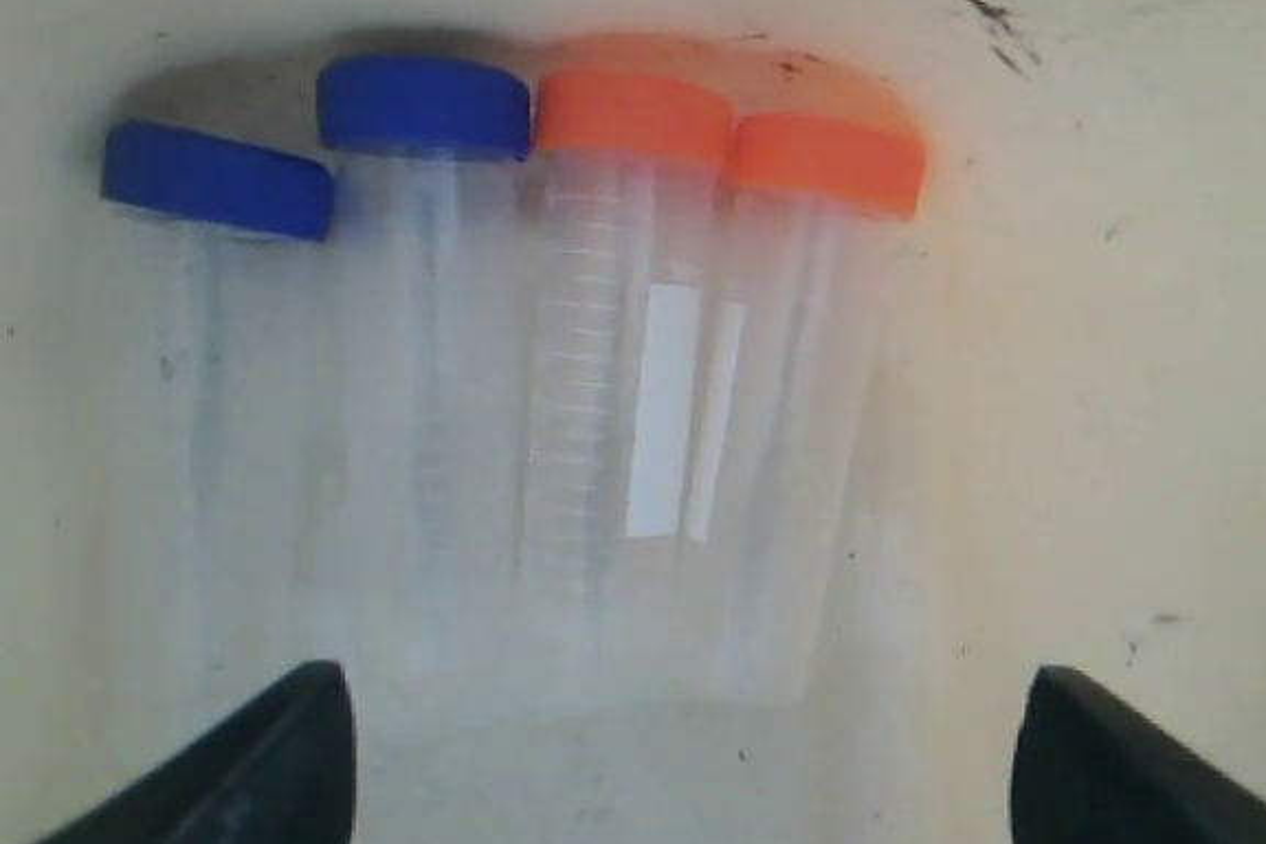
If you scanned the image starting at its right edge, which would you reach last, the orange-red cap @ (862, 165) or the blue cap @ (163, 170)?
The blue cap.
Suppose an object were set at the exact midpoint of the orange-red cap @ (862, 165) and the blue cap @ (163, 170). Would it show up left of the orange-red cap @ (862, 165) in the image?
Yes.
